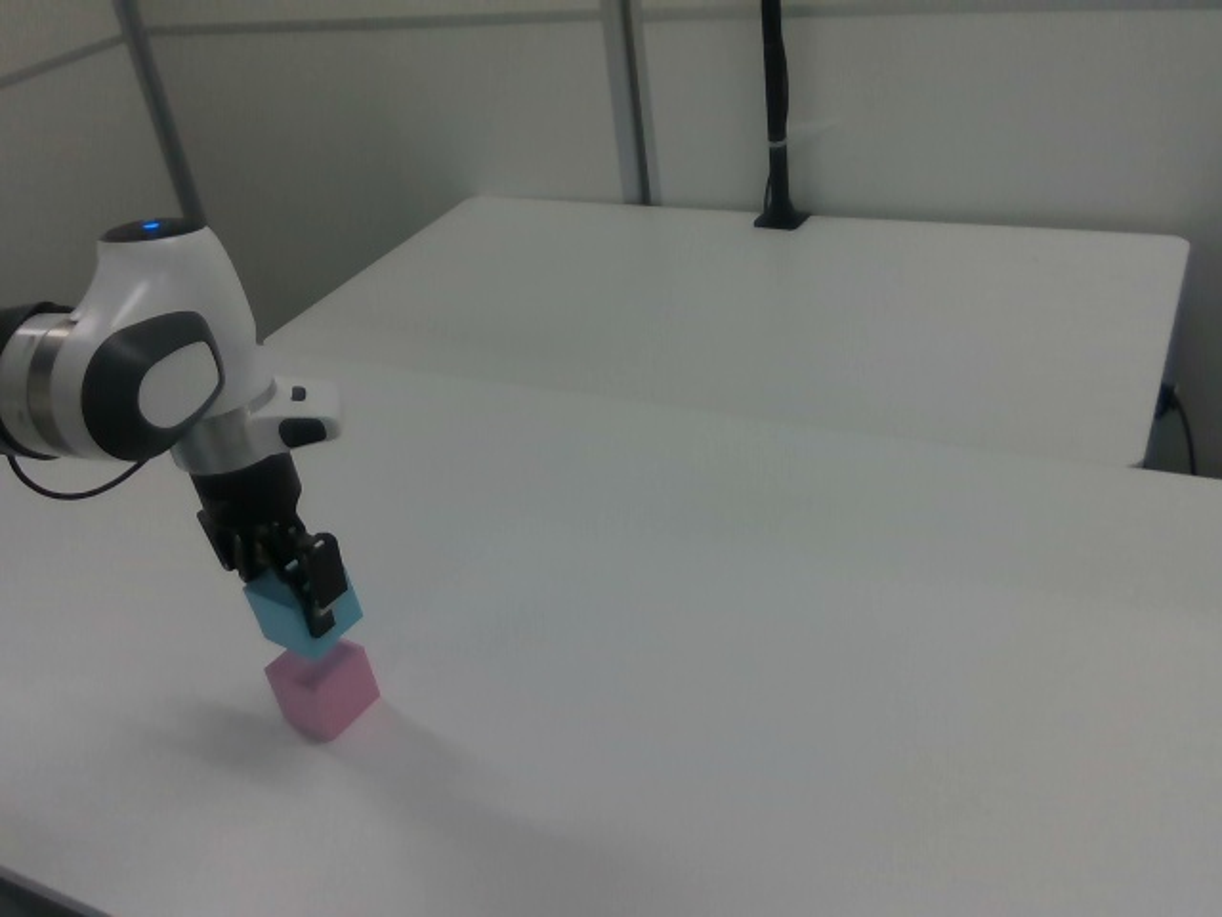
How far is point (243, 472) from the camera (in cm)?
87.0
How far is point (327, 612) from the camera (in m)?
0.947
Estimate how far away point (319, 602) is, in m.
0.914
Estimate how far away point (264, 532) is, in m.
0.908
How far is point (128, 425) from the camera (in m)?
0.730
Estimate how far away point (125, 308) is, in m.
0.743
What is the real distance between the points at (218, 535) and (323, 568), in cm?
11.9
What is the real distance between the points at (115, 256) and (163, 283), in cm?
3.5
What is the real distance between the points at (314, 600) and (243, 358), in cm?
20.4
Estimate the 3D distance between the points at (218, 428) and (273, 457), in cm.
6.0
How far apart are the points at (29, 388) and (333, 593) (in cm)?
28.6
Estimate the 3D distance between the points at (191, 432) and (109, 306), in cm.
12.1
